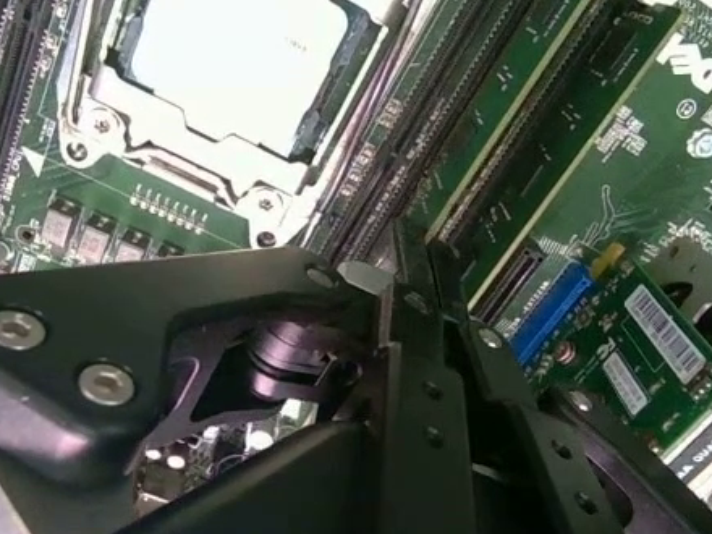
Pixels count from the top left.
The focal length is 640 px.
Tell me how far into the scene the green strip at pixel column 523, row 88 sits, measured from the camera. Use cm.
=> 14.9 cm
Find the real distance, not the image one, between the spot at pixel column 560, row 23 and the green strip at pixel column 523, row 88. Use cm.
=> 1.6 cm
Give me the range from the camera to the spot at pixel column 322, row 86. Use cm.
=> 16.1 cm
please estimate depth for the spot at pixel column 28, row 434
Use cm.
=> 6.7 cm
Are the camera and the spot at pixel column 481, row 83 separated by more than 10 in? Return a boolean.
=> False
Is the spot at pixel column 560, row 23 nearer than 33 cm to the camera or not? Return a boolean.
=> True
